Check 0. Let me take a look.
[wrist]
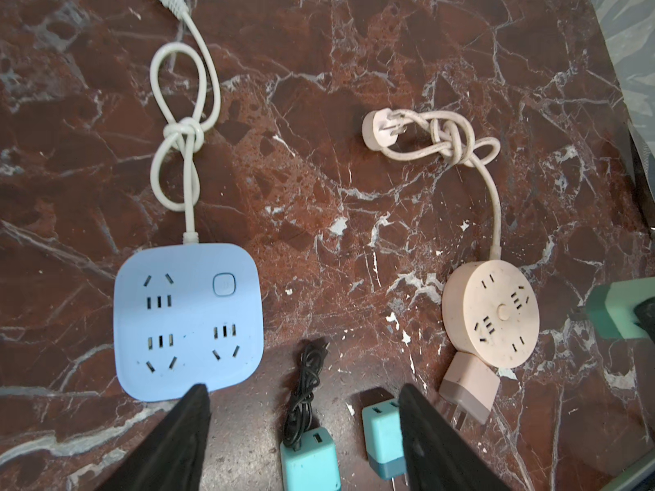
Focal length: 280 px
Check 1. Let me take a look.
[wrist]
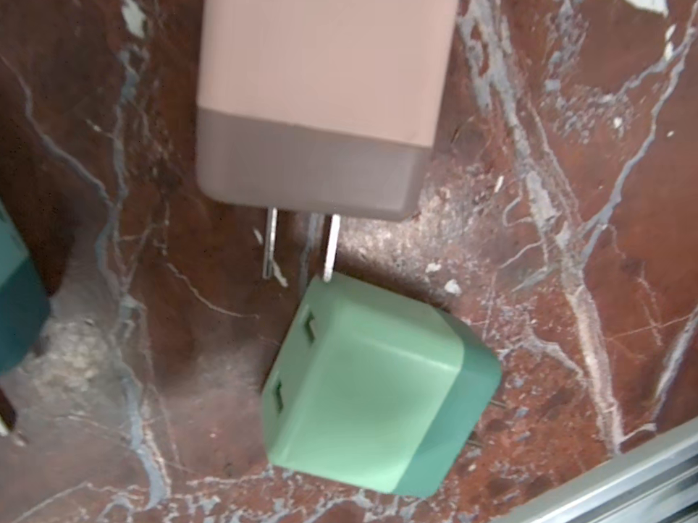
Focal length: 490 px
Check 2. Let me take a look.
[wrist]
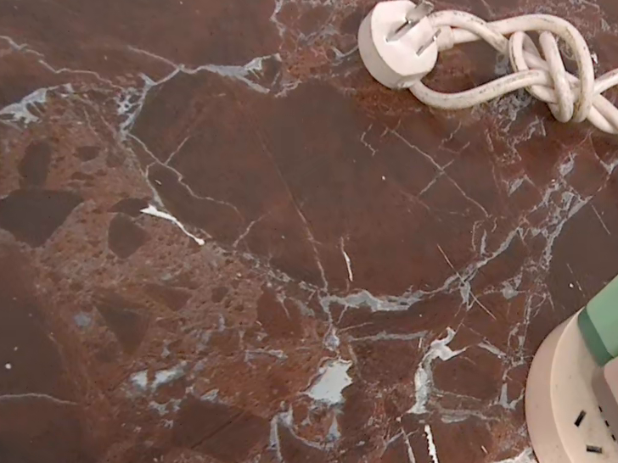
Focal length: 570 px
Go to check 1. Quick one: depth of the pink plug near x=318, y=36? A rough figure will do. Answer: 8 centimeters
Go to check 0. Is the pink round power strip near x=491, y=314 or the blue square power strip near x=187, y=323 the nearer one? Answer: the blue square power strip
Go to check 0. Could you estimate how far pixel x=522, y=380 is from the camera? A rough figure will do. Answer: 33 centimeters
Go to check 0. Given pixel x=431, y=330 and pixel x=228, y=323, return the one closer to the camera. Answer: pixel x=228, y=323
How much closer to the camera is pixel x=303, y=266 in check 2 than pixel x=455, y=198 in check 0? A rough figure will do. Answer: 6 centimeters
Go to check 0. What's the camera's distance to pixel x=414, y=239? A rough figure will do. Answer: 30 centimeters
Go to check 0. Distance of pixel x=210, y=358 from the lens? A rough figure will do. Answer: 19 centimeters
